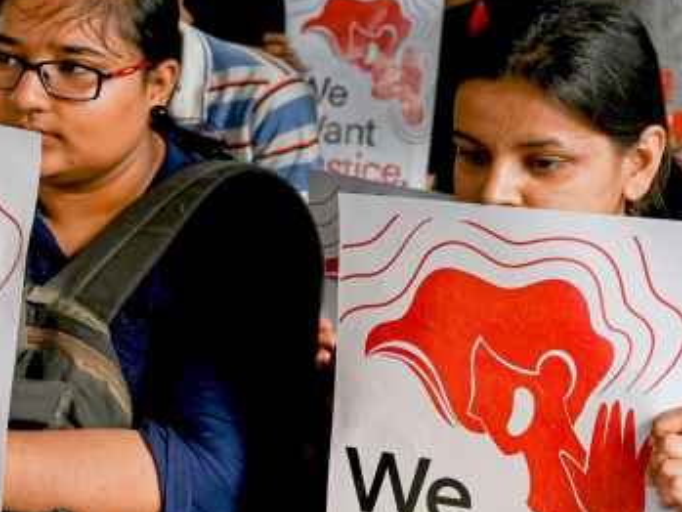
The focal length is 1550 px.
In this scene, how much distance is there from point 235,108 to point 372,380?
1761 millimetres

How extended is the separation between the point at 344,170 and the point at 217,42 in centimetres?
53

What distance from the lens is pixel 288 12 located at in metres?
3.93

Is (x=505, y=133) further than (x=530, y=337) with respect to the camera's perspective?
Yes

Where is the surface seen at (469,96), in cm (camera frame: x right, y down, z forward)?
(15, -19, 181)

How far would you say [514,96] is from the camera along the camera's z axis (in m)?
1.77

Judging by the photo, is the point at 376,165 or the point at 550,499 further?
the point at 376,165

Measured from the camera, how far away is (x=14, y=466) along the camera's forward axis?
5.11 feet

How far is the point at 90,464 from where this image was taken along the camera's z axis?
1.60m

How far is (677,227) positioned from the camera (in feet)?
4.60

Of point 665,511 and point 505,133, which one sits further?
point 505,133

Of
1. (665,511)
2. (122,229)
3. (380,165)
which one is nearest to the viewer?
(665,511)

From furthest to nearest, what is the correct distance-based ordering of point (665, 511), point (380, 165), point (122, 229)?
point (380, 165) > point (122, 229) > point (665, 511)

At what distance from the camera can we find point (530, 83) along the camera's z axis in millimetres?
1766

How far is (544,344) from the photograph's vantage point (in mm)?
1477

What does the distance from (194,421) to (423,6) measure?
224 centimetres

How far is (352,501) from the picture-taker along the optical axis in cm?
157

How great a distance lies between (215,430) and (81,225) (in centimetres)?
33

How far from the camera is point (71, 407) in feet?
5.29

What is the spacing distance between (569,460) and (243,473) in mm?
418

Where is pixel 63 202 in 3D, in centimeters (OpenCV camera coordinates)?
(-33, -6, 188)

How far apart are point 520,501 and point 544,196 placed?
41 centimetres

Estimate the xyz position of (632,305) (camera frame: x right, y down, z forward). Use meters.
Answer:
(0.27, 0.05, 1.44)
